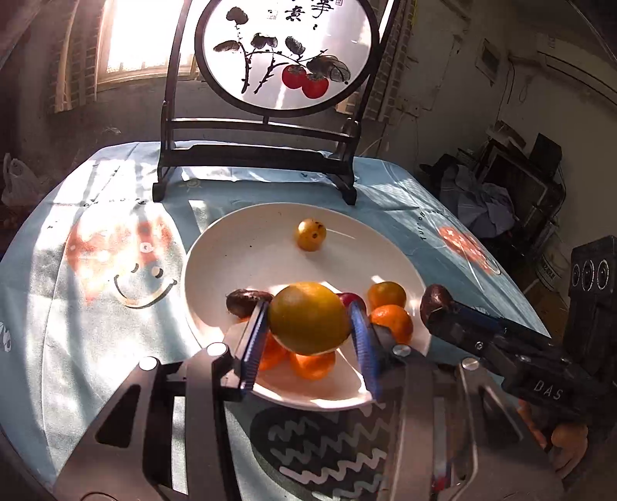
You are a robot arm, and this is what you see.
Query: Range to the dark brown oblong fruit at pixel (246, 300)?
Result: 17.6cm
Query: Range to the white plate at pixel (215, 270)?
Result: 22.8cm
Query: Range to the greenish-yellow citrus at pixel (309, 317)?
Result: 10.1cm
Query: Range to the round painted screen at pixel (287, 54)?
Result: 29.0cm
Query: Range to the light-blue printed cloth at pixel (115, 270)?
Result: 19.2cm
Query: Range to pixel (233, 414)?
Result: 13.7cm
